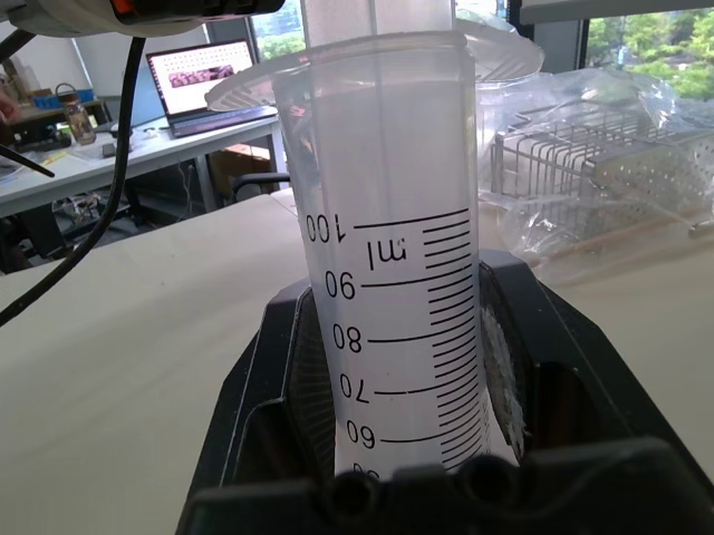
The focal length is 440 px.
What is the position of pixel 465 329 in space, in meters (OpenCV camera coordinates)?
(0.020, 0.011, 0.078)

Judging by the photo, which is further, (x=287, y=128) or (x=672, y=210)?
(x=672, y=210)

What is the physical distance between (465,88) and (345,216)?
0.091 ft

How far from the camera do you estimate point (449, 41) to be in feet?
0.21

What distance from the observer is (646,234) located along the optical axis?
315mm

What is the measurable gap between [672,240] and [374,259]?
327 mm

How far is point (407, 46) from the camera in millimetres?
64

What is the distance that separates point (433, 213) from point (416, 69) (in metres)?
0.02

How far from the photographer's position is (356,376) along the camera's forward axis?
78 millimetres

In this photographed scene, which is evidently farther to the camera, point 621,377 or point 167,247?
point 167,247

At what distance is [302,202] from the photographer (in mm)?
76

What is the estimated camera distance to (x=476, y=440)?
8.7cm

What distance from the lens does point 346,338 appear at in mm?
76

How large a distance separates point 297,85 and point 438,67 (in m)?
0.02

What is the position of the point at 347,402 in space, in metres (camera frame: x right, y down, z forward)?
(-0.001, 0.025, 0.082)

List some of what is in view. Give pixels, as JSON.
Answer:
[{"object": "clear barrel", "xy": [389, 280]}]

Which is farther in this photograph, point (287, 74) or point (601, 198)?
point (601, 198)

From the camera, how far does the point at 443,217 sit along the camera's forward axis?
70mm
